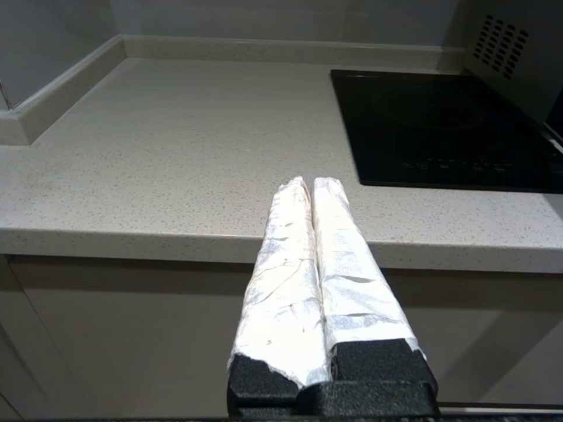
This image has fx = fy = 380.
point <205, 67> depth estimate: 820 millimetres
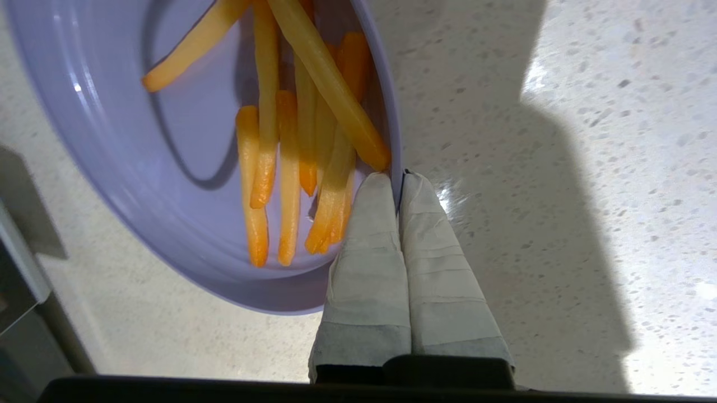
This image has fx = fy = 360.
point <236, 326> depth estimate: 298 millimetres
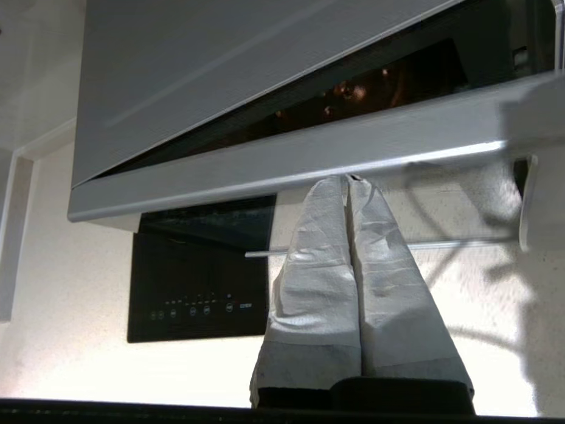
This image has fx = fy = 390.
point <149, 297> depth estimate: 691 millimetres
